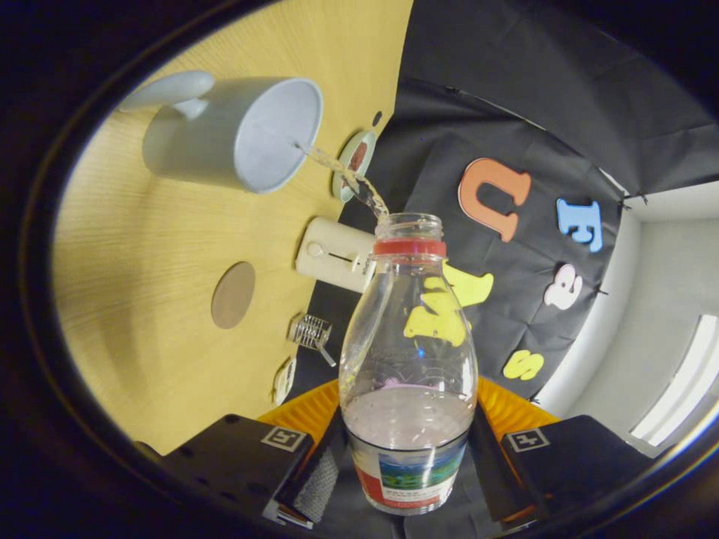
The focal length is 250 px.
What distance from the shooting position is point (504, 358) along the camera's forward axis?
966mm

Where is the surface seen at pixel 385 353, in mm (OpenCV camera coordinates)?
(8, 35, 84)

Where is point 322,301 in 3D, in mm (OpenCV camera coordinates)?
(-134, 127, 859)

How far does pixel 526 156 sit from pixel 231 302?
3.606ft

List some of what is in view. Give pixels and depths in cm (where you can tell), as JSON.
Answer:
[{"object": "bottle", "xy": [409, 352], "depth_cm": 8.2}, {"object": "table", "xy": [147, 247]}, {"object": "cup", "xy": [238, 135]}]

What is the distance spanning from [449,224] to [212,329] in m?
0.787

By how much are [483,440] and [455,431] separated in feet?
0.042

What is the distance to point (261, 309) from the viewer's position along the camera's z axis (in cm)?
40.8

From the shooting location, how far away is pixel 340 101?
0.316 metres

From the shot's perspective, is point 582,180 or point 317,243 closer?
point 317,243

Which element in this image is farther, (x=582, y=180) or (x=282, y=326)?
(x=582, y=180)

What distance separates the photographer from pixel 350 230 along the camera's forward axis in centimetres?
47.0

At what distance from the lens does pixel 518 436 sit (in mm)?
52

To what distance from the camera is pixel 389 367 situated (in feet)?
0.270

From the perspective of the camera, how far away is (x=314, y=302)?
862 millimetres

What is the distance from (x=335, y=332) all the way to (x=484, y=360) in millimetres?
699

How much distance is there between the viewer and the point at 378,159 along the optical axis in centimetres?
75.0

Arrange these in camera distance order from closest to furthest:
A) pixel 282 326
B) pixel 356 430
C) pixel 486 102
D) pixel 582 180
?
pixel 356 430, pixel 282 326, pixel 486 102, pixel 582 180
